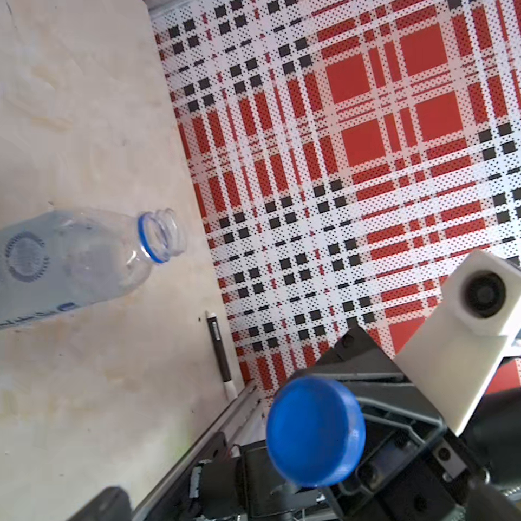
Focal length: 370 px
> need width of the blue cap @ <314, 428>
Something like 30mm.
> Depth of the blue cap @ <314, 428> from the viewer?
Looks like 110mm.
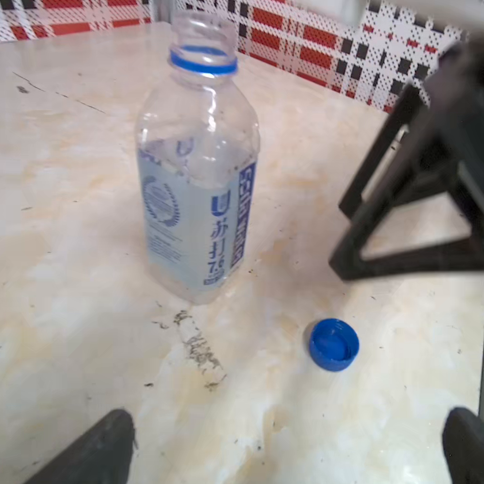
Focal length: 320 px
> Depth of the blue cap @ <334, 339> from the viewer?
Looks like 225mm.
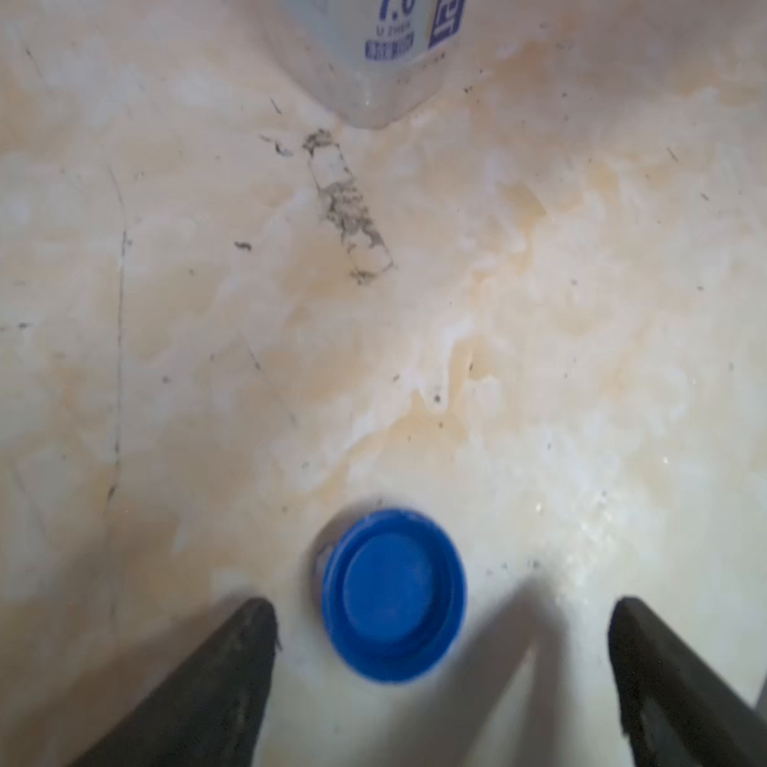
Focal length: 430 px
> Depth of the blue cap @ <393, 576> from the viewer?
Looks like 103mm.
